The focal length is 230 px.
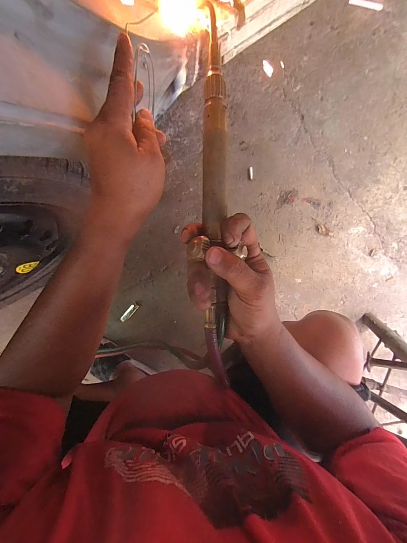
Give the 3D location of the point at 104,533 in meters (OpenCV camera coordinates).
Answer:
(-0.068, 0.179, 0.158)

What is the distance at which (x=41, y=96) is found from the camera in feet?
0.631

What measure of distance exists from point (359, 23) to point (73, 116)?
896 millimetres

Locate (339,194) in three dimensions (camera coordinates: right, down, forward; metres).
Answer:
(0.418, -0.237, 0.709)

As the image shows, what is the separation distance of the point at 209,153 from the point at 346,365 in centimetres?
37.9

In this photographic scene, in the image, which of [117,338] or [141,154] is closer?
[141,154]

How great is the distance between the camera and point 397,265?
0.718 meters

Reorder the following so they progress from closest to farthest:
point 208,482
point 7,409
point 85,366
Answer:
point 208,482
point 7,409
point 85,366

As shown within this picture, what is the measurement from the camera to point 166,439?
257 mm

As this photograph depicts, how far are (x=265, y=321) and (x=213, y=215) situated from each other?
0.130 meters

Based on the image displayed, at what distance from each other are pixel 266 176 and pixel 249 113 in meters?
0.193

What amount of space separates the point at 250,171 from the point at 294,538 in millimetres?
749

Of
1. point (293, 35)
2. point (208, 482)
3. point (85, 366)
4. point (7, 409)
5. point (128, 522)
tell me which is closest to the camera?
point (128, 522)

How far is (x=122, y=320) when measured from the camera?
0.766 meters

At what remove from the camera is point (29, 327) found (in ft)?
0.847

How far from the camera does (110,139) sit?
21.3 cm

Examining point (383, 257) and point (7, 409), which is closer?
point (7, 409)

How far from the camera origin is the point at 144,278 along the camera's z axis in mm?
762

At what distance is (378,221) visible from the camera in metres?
0.707

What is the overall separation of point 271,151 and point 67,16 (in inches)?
24.32

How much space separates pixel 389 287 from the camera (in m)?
0.724

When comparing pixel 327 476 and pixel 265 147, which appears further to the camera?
pixel 265 147

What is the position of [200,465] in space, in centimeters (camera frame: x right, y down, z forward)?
(-0.3, 18.3, 21.8)
